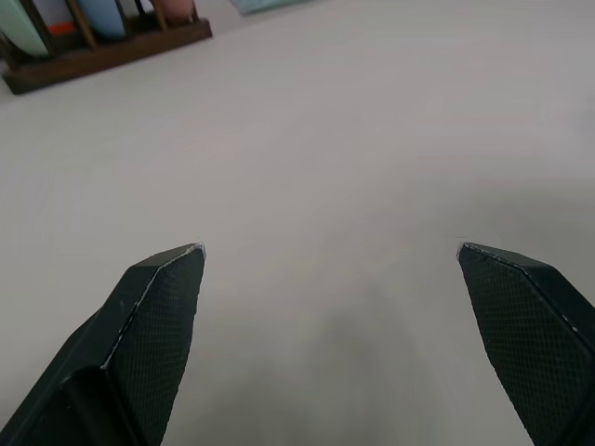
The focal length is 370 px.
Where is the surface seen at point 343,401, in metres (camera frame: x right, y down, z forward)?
(0.014, 0.053, 0.109)

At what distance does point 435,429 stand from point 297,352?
4.7cm

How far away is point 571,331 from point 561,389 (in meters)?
0.011

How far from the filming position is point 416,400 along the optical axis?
103mm

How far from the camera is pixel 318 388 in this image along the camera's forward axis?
0.113 metres

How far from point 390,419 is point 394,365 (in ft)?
0.056

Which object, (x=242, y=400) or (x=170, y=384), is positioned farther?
(x=242, y=400)

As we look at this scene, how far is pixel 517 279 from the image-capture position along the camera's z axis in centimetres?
7.6

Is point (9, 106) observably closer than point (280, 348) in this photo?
No

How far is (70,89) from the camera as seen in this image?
1.171 feet

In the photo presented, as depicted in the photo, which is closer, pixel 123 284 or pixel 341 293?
pixel 123 284

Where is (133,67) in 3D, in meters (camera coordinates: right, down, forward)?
(-0.172, -0.165, 0.381)

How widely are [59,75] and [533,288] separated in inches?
17.22

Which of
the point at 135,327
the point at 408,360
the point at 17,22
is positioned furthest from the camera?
the point at 17,22

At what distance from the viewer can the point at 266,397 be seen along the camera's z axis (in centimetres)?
10.9

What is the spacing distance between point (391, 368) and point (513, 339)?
1.77 inches

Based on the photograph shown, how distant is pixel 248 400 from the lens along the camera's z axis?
0.106 m

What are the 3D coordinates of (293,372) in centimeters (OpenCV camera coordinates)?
(-0.1, 4.7, 11.6)

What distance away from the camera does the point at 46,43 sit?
0.346 metres

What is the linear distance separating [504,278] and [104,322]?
0.081m

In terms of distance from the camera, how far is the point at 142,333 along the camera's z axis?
0.065 meters

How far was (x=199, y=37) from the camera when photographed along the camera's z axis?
0.417 meters

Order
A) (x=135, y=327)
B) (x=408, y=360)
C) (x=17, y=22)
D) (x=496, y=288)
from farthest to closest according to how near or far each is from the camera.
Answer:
(x=17, y=22) → (x=408, y=360) → (x=496, y=288) → (x=135, y=327)
